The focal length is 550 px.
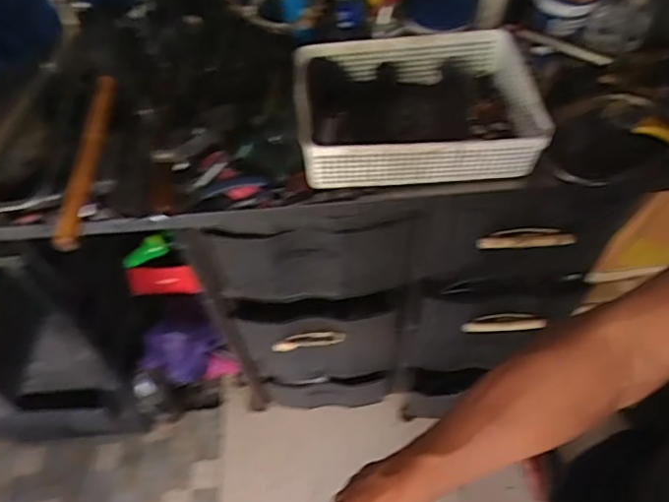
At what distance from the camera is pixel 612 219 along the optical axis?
83.5cm

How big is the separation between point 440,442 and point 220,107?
0.560 meters

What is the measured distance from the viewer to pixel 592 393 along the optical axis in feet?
1.418

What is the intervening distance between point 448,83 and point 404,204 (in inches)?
9.68

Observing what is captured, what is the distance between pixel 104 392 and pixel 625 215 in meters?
1.086

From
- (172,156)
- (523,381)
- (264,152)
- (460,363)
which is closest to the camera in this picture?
(523,381)

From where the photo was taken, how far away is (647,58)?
2.900 ft

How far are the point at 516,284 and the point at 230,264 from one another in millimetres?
485

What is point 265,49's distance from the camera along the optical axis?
0.873 m

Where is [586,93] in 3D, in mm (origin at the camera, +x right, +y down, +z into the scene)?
(404, -253, 885)

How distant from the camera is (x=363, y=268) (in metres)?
0.909

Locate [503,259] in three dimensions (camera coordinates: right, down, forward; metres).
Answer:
(0.274, 0.014, 0.899)

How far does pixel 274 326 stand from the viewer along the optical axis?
3.205ft

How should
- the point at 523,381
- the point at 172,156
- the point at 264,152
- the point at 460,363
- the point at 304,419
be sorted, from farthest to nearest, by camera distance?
the point at 304,419, the point at 460,363, the point at 264,152, the point at 172,156, the point at 523,381

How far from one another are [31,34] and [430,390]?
109.0 cm

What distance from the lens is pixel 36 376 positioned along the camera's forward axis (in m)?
1.183

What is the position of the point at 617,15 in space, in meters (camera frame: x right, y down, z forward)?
(0.475, -0.396, 0.928)

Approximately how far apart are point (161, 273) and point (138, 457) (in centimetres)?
48.9

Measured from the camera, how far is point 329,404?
1430 millimetres

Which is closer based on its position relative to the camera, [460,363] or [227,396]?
[460,363]

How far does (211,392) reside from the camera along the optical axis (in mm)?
1545

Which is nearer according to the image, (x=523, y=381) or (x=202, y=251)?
(x=523, y=381)

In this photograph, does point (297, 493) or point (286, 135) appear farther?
point (297, 493)
